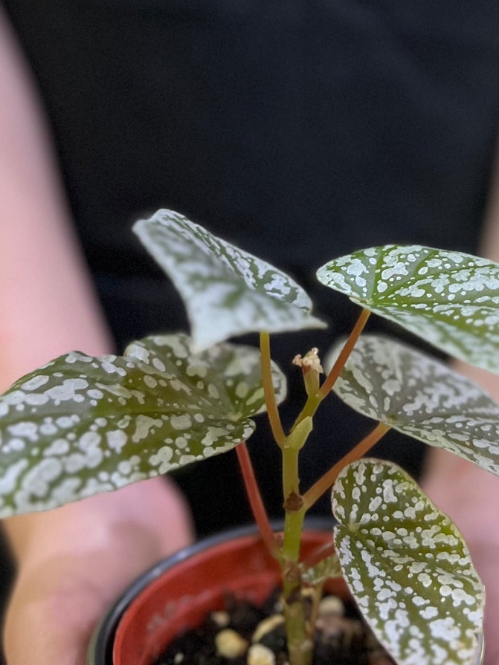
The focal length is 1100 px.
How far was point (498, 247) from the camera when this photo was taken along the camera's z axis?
1.99ft

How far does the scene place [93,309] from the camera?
0.64 m

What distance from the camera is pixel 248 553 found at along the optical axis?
0.46 metres

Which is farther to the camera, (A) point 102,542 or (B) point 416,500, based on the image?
(A) point 102,542

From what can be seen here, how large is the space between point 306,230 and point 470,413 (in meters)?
0.34

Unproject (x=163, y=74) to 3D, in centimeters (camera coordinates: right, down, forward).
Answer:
(-5, -16, 66)

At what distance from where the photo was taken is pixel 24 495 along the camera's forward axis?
31 cm

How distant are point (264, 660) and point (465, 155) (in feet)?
1.19

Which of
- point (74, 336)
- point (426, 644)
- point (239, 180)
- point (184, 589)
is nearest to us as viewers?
point (426, 644)

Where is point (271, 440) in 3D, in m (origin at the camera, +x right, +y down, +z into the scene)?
(0.01, 0.06, 0.65)

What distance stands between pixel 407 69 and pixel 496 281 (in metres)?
0.37

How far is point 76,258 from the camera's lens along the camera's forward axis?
66cm

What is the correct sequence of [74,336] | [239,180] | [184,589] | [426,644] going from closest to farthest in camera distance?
[426,644]
[184,589]
[74,336]
[239,180]

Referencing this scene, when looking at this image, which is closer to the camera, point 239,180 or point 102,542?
point 102,542

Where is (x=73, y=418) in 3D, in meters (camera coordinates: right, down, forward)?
(-0.05, 0.02, 0.33)

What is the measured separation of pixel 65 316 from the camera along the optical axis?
58 centimetres

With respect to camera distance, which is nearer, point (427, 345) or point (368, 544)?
point (368, 544)

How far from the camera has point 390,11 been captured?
0.65m

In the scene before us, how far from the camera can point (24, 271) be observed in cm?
57

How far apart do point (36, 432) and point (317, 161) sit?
0.39 metres

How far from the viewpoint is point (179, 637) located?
45 centimetres

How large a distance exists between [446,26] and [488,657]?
387 millimetres

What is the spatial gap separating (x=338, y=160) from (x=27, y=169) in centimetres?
19
